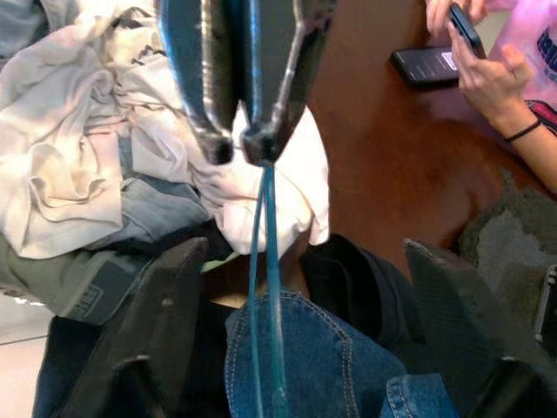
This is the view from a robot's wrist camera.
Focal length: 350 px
Query: When you look at this photo, can you tell me which of the two, the black phone located at column 424, row 65 or the spot at pixel column 92, row 288, is positioned farther away from the camera that took it?
Result: the black phone located at column 424, row 65
